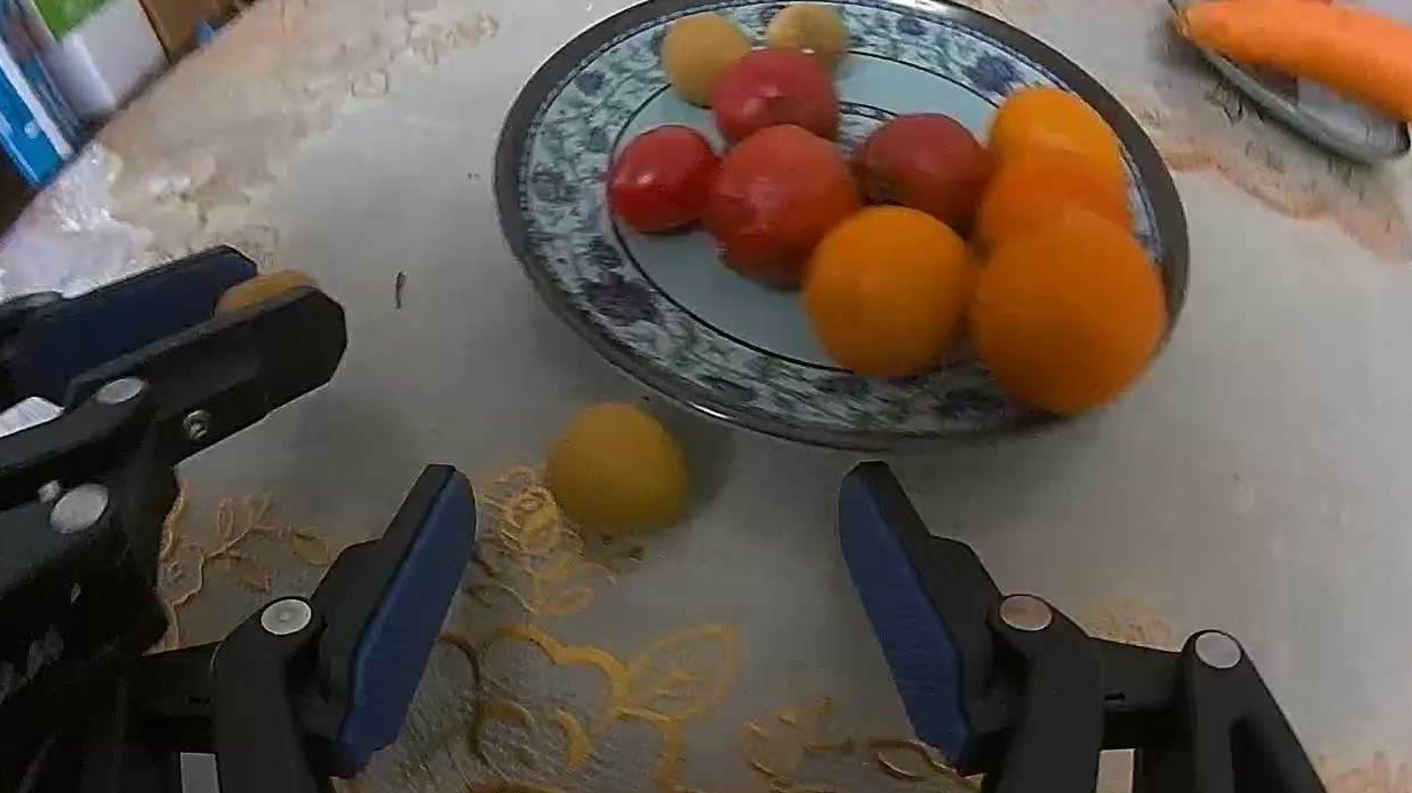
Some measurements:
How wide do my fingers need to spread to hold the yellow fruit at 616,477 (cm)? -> About 2.3 cm.
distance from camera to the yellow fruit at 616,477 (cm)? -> About 11.1 cm.
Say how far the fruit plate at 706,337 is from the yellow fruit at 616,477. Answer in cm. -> About 4.0 cm.
